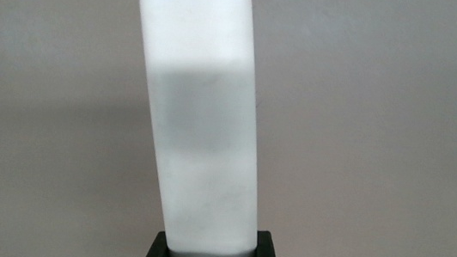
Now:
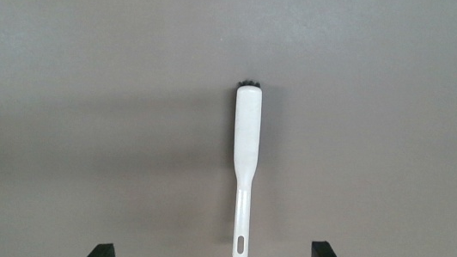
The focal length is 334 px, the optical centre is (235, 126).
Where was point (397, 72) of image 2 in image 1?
[433, 72]
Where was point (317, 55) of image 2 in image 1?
[338, 50]
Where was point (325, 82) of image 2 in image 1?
[346, 83]
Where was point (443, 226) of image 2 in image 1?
out of view
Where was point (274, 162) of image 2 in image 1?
[283, 177]
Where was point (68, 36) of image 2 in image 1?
[39, 21]
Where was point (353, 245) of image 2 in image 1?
out of view
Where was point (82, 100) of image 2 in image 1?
[55, 98]
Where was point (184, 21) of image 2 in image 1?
hidden
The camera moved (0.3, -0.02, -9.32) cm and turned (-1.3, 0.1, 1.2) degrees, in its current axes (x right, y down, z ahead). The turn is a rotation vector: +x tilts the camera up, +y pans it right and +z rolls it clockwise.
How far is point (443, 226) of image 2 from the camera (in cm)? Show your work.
Same point in image 1: out of view, so can't triangulate
Depth by eye ≈ 59.8 cm
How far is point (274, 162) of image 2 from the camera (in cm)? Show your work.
Same point in image 1: (283, 177)
Lens distortion: small
Corrected for the turn = (283, 177) rotated by (1.3, -0.1, -1.2) degrees = (283, 168)
Disparity in x = 283 − 274 = 9 px, too small to triangulate
Depth by eye ≈ 57.7 cm
